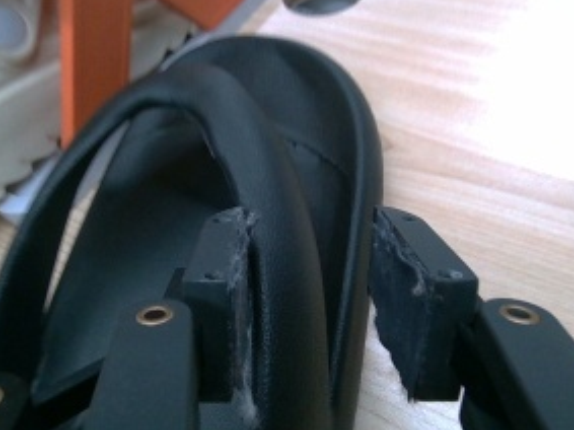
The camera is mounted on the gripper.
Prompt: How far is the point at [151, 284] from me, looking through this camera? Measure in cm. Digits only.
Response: 16.6

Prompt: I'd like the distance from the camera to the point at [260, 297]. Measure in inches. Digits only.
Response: 3.3

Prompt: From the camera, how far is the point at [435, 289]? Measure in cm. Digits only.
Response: 7.2

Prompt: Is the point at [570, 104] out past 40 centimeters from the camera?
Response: Nope

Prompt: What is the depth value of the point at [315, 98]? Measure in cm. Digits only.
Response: 18.9

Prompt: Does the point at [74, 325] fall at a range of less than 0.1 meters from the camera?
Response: Nope

